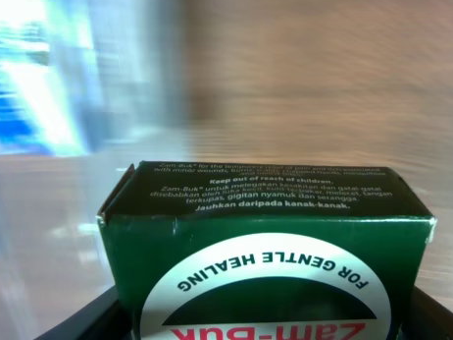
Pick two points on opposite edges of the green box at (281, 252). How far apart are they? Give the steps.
Real span ~ 6.2 cm
Edge pixels: (106, 249), (422, 255)
Apparent span = sqrt((422 - 106)**2 + (255 - 249)**2) = 316 px
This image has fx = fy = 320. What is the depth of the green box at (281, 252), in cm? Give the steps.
Depth = focal length * real span / apparent span = 320 * 6.2 / 316 = 6.3 cm
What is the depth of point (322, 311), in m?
0.068
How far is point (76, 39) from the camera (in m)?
0.203
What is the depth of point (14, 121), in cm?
19.5
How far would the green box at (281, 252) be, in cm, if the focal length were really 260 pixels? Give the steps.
Depth = focal length * real span / apparent span = 260 * 6.2 / 316 = 5.1 cm
